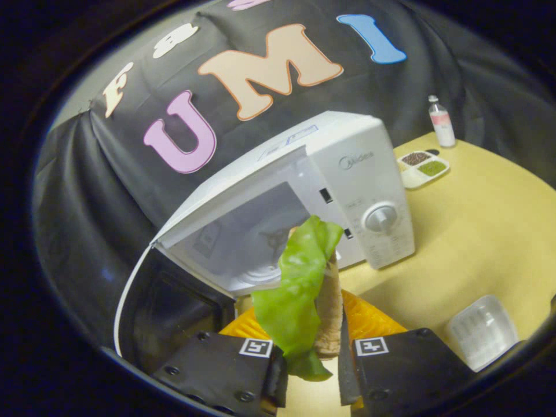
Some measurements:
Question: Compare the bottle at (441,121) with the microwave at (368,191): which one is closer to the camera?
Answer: microwave

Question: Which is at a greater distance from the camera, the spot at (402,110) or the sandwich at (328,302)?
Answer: spot at (402,110)

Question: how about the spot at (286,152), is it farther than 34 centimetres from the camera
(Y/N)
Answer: N

